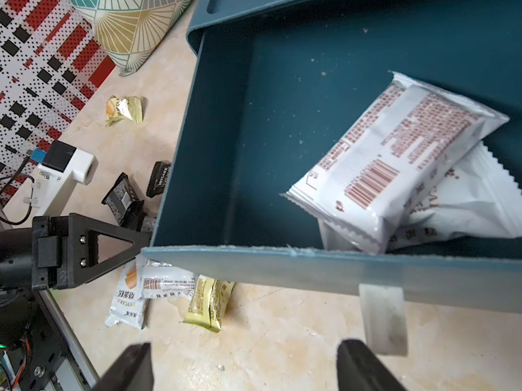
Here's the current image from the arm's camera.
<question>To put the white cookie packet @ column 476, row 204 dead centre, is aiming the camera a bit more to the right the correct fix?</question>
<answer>yes</answer>
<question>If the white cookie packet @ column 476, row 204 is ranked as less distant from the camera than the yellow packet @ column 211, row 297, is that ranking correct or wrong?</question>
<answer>correct</answer>
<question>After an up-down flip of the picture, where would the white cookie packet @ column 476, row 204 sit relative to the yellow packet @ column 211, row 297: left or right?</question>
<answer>right</answer>
